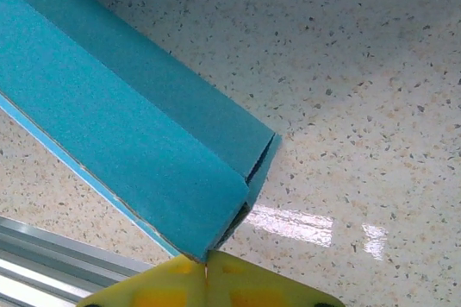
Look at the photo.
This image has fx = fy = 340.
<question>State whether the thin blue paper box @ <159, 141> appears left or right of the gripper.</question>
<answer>Left.</answer>
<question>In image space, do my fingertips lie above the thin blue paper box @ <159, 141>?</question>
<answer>No.</answer>
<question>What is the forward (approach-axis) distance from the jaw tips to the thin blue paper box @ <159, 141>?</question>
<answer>Something like 24 mm.</answer>
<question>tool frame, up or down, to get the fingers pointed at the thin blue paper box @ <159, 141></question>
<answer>Move the gripper up.</answer>
